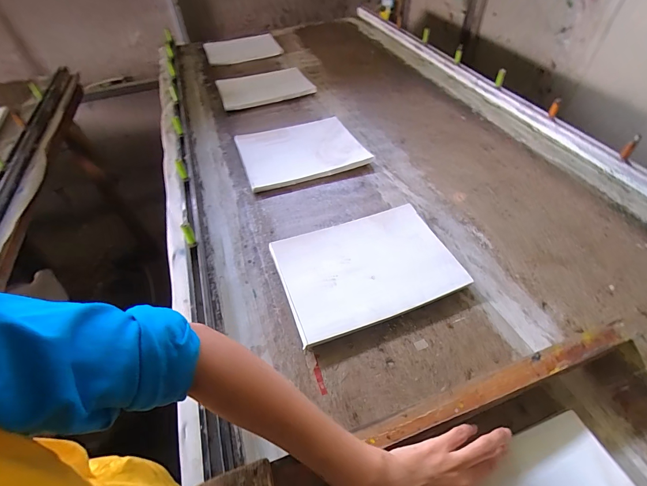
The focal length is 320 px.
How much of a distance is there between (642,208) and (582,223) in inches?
5.71

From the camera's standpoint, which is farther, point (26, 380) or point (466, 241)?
point (466, 241)

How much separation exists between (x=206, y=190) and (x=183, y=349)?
19.31 inches

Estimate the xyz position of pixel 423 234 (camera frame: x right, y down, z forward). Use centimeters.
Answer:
(17.0, -1.4, 55.0)

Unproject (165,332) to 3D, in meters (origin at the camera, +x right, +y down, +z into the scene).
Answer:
(-0.127, 0.072, 0.259)

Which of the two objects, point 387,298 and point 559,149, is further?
point 559,149

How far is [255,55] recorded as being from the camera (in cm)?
119.7

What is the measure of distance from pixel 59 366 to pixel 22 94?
1220 millimetres

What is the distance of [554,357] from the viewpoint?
379 mm

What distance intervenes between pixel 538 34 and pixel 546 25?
3.3cm

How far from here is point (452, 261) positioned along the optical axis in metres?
0.513

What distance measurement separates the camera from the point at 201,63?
1.185 metres

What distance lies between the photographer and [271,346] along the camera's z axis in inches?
17.61

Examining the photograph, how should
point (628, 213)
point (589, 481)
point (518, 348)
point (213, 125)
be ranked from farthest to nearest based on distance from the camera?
point (213, 125)
point (628, 213)
point (518, 348)
point (589, 481)

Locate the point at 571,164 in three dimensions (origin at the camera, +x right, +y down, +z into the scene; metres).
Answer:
(0.553, -0.174, 0.720)

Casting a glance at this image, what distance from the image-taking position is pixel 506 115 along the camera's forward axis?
858mm

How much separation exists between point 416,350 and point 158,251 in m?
1.931

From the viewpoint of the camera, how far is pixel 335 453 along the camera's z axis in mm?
280

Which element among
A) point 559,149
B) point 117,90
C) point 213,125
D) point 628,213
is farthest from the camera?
point 117,90

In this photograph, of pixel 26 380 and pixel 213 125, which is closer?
pixel 26 380

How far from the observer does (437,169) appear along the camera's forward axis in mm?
708

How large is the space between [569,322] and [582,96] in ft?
3.254

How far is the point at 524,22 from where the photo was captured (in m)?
1.234
